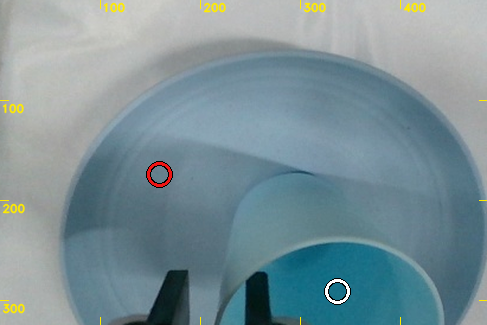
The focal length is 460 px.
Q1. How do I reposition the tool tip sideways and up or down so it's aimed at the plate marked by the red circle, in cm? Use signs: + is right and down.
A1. (-2.9, -4.3)

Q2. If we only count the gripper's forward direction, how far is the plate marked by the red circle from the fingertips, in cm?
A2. 5.4

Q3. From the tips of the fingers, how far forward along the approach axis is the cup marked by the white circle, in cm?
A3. 4.2

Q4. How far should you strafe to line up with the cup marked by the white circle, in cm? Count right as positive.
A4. 5.2

